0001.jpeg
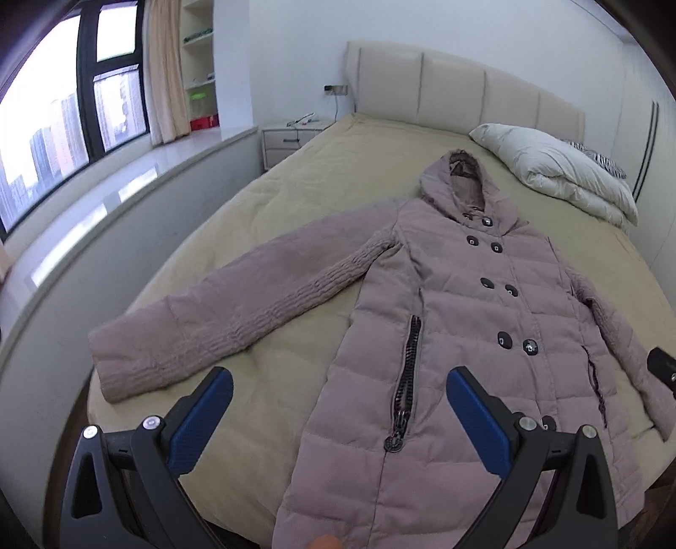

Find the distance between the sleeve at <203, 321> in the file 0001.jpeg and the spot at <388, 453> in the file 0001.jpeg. 26.2cm
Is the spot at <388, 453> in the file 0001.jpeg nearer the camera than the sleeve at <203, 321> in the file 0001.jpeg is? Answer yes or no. yes
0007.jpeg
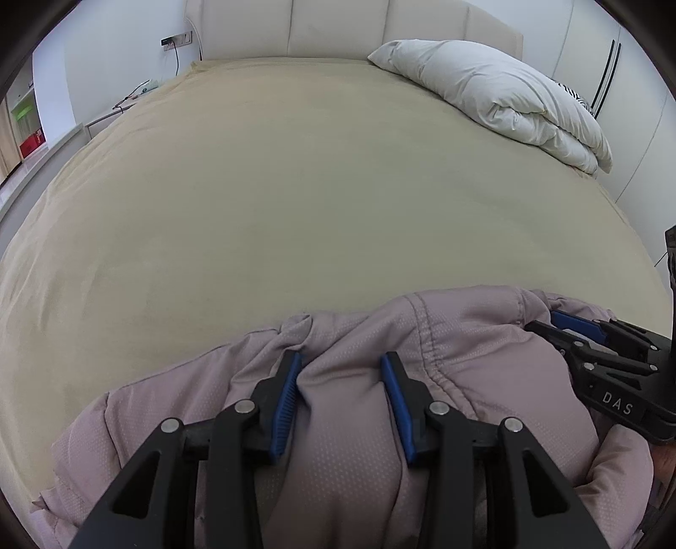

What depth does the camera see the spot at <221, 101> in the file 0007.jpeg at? 37.1cm
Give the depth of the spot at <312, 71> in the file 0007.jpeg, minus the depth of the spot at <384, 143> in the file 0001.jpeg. -38.0cm
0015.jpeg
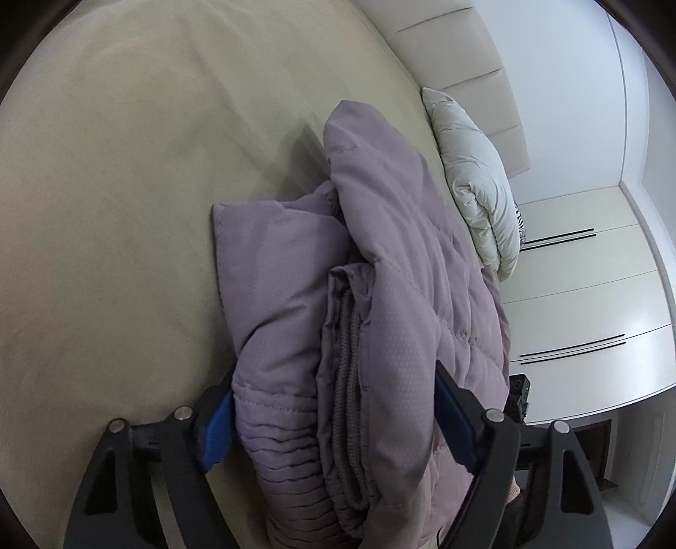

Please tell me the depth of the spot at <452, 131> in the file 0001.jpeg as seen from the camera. 144.0cm
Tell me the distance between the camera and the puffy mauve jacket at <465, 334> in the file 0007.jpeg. 12.5cm
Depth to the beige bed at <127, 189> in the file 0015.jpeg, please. 6.8cm
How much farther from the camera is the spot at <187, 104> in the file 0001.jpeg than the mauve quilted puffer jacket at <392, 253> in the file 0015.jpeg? 144.9cm
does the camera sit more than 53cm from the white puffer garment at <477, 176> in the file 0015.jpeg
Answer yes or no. yes
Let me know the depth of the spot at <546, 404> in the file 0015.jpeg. 139.1cm
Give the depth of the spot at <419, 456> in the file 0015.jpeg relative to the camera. 7.6cm
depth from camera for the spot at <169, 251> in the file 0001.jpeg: 119.8cm
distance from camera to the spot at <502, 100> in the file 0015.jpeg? 105.2cm
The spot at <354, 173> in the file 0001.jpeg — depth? 71.5cm
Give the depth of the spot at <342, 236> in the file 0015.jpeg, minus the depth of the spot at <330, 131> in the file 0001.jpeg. -106.4cm
